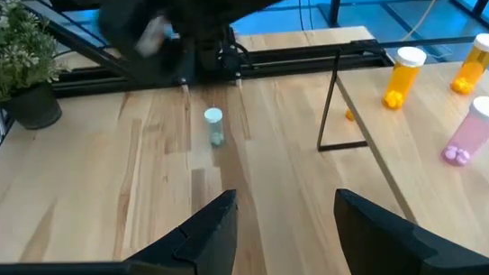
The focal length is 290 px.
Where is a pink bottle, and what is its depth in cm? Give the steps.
Location: (488, 114)
Opposite edges: (463, 121), (485, 141)
Apparent span = √((485 - 463)² + (141 - 121)²) = 30 px
Actual span ≈ 2.4 cm
Distance from the camera = focal length · actual span / apparent span = 290 · 2.4 / 30 = 23.2 cm
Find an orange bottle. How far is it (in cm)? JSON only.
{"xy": [488, 42], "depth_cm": 29.7}
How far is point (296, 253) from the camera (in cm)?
36.7
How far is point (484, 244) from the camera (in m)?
0.22
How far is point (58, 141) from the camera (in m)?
0.49
